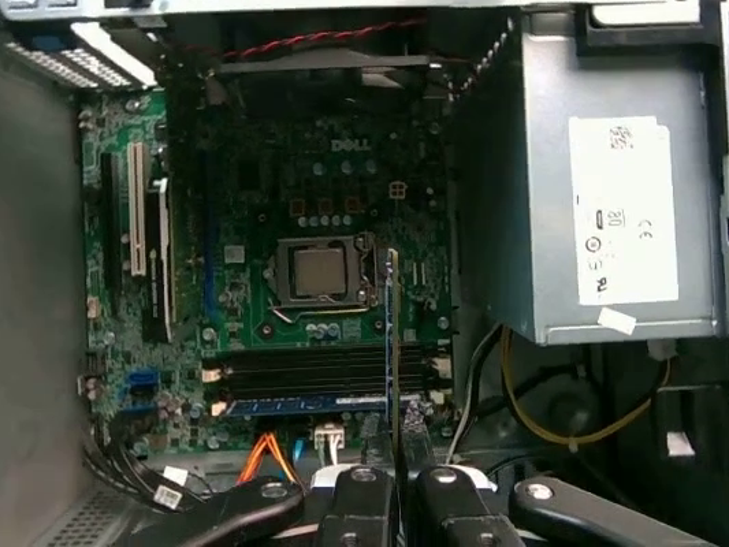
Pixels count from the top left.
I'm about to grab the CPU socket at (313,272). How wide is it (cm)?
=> 4.6 cm
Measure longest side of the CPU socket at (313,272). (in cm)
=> 7.3 cm
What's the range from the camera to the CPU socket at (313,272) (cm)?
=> 35.8 cm
